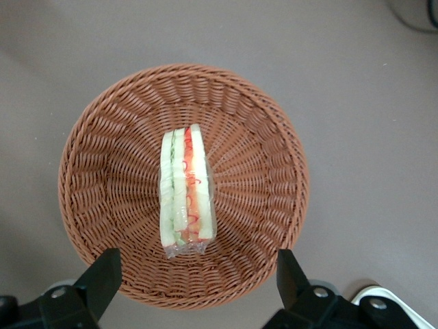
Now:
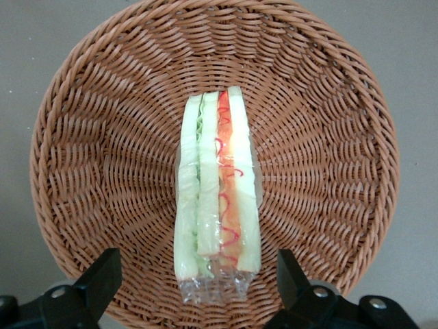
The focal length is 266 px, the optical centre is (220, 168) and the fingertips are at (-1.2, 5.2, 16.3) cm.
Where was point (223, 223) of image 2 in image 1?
[189, 212]
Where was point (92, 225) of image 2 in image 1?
[102, 229]
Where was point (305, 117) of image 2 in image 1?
[247, 140]
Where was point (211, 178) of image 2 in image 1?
[180, 186]
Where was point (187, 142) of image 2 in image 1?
[165, 164]
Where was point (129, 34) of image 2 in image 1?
[121, 97]
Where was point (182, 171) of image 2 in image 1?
[162, 183]
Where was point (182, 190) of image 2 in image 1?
[163, 195]
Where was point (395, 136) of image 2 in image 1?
[302, 149]
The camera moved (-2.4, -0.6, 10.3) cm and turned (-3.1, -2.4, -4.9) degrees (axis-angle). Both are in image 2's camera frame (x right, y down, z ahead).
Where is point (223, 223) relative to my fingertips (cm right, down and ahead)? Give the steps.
In image 1: (189, 212)
Lens distortion: small
With the camera's turn undone = (189, 212) rotated by (3.1, 2.4, 4.9) degrees = (197, 195)
Disparity in y = 195 - 223 = -28 px
Pixels from centre = 195 - 168 = 27 px
Depth = (focal length * move down - pixels from centre * move ahead) / disparity = (266 * (-0.6) - 27 * 10.3) / (-28) = (-159.6 - 278.1) / (-28) = -437.7 / (-28) = 15.6 cm
Right of the camera = (x - centre x) * depth / focal length = (223 - 220) * 15.6 / 266 = 0.2 cm
Down from the camera = (y - centre y) * depth / focal length = (223 - 168) * 15.6 / 266 = 3.2 cm
From the fingertips = (right, down, depth) - fingertips = (0.2, 3.2, 15.6) - (-1.2, 5.2, 16.3) = (1.4, -2.0, -0.7) cm
Between the fingers? no
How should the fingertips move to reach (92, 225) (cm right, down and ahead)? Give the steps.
In image 1: (102, 229)
Lens distortion: small
With the camera's turn undone = (102, 229) rotated by (3.1, 2.4, 4.9) degrees = (112, 204)
Disparity in y = 204 - 225 = -21 px
Pixels from centre = 204 - 168 = 36 px
Depth = (focal length * move down - pixels from centre * move ahead) / disparity = (266 * (-0.6) - 36 * 10.3) / (-21) = (-159.6 - 370.8) / (-21) = -530.4 / (-21) = 25.3 cm
Right of the camera = (x - centre x) * depth / focal length = (92 - 220) * 25.3 / 266 = -12.2 cm
Down from the camera = (y - centre y) * depth / focal length = (225 - 168) * 25.3 / 266 = 5.4 cm
From the fingertips = (right, down, depth) - fingertips = (-12.2, 5.4, 25.3) - (-1.2, 5.2, 16.3) = (-11.0, 0.2, 9.0) cm
Between the fingers? no
